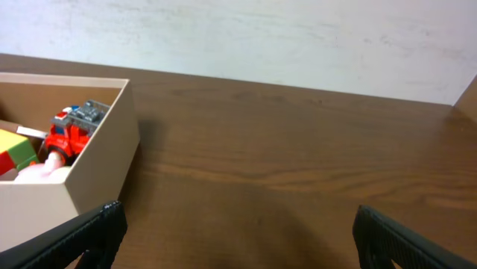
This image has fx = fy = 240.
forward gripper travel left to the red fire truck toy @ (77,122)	185 mm
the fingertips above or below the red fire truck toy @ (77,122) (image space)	below
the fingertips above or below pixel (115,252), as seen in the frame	above
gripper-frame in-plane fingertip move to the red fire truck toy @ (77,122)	left: 186 mm and down: 32 mm
